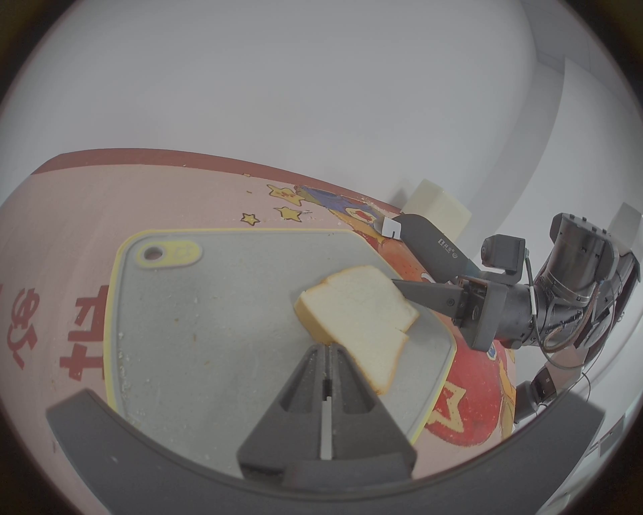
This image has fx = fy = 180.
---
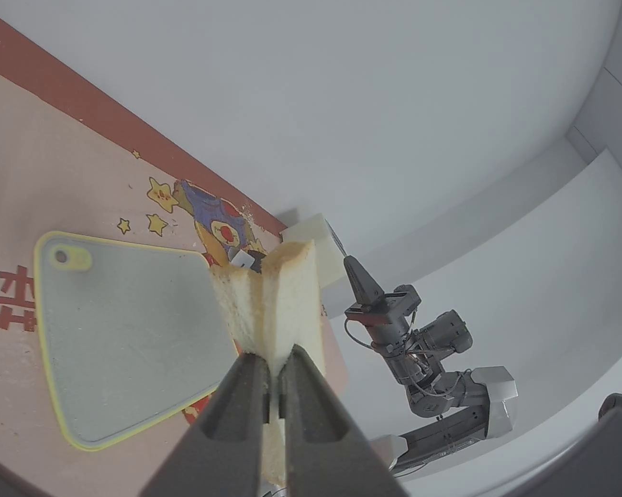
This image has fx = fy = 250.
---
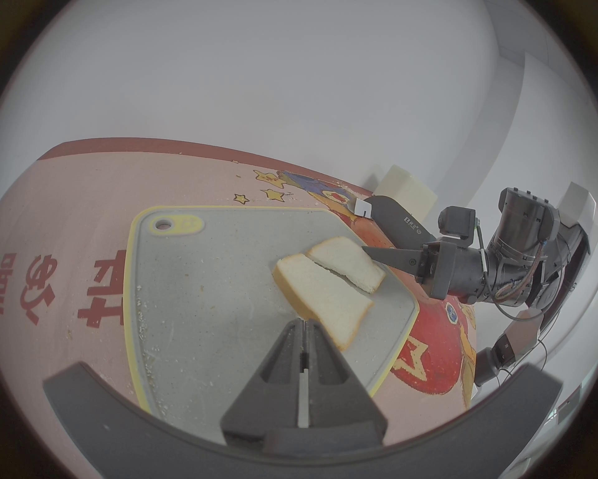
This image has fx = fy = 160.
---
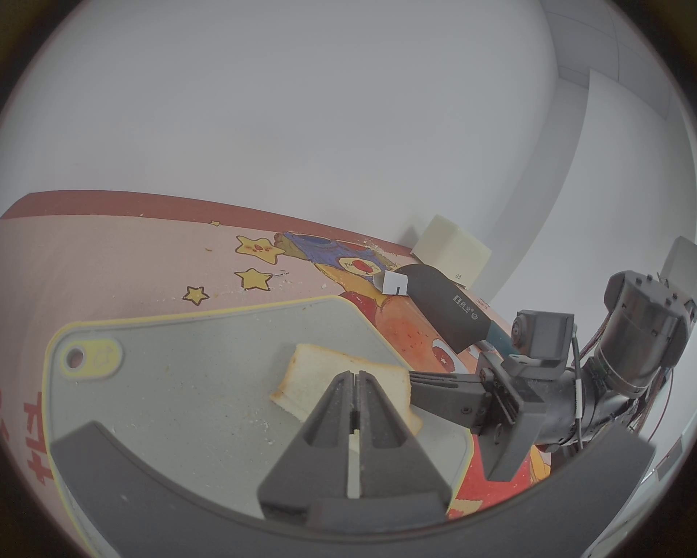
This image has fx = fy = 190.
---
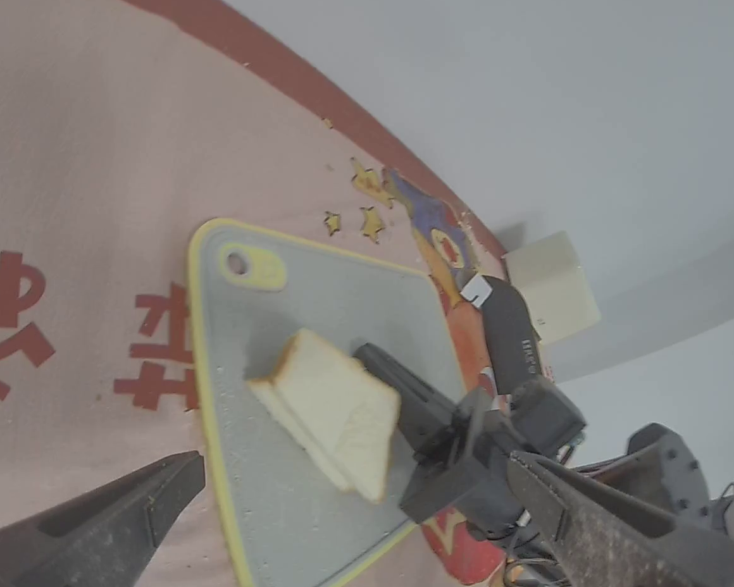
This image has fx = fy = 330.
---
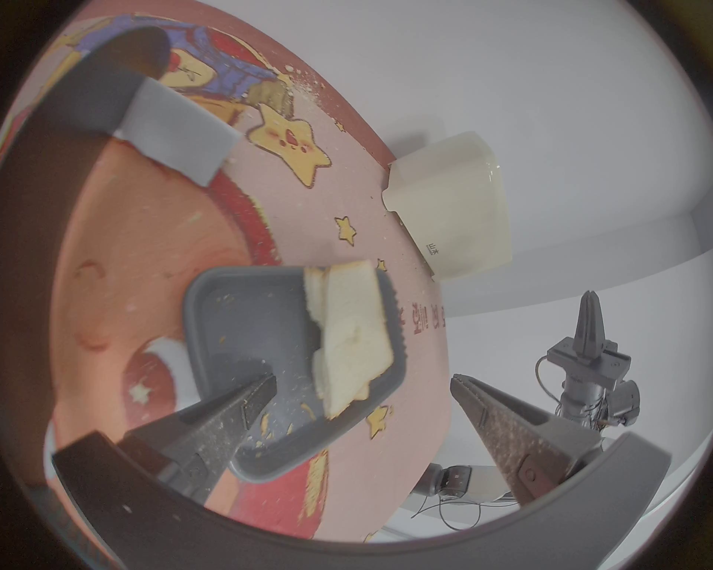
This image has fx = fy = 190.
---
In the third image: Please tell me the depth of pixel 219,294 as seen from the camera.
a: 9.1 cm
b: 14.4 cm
a

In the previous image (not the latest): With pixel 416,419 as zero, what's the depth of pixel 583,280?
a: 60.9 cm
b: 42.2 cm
b

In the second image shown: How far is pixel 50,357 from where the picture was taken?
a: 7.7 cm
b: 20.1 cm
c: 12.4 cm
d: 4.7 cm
c

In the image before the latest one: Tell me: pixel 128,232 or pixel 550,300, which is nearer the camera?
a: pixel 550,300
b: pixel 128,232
b

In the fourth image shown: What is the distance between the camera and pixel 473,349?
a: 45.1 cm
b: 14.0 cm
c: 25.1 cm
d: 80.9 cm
c

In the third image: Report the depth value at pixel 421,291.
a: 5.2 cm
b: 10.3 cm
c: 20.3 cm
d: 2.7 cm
c

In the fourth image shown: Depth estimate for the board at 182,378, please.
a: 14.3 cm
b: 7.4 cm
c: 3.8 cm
b

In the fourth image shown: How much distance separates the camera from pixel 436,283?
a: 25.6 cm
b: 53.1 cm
a

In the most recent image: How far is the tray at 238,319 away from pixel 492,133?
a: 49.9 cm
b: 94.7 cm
a

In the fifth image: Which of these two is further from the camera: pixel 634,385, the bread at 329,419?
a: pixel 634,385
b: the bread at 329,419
a

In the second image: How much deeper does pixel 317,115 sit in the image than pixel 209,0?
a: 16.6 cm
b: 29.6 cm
b

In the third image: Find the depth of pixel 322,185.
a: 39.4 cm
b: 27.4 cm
a

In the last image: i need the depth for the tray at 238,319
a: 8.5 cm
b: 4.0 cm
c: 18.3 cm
a

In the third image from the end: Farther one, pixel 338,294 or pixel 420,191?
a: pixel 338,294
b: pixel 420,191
b

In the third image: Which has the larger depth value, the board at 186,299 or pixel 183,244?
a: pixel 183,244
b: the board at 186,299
a

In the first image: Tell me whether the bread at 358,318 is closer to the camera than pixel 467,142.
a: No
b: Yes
b

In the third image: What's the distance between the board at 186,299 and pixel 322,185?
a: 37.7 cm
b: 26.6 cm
a

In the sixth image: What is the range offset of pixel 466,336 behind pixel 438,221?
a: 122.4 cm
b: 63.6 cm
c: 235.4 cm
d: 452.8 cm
b

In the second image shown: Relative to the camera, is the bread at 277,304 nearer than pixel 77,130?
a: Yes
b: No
a

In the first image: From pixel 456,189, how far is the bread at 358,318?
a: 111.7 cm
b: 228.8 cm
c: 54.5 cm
a

